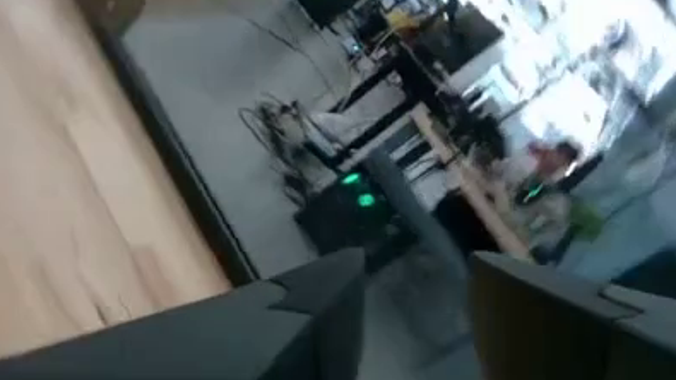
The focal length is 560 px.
Of the spot at [442, 319] and the spot at [45, 372], the shallower in depth is the spot at [45, 372].
The estimated depth of the spot at [592, 17] from the camera is 3.8m.
A straight line from the spot at [409, 69] to the spot at [514, 180] would be 0.9m long.
Between the spot at [122, 218] and the spot at [557, 190], the greater distance from the camera belongs to the spot at [557, 190].
Along the camera's viewing axis, the spot at [514, 180] is 3.2m out.
